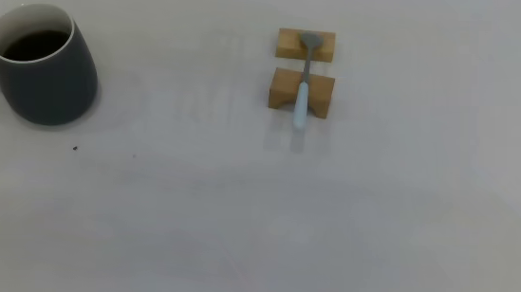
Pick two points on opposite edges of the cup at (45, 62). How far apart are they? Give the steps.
Physical size ≈ 9.0 cm
Opposite edges: (0, 88), (84, 41)
Size in the image = sqrt((84 - 0)^2 + (88 - 41)^2) = 96 px
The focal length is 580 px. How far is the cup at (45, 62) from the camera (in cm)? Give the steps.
Depth = focal length * physical size / size in the image = 580 * 9.0 / 96 = 54.4 cm
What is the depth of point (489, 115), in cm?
58.2
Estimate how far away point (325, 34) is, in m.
0.63
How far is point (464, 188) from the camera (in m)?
0.54
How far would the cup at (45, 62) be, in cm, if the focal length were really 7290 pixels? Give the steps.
Depth = focal length * physical size / size in the image = 7290 * 9.0 / 96 = 683.4 cm
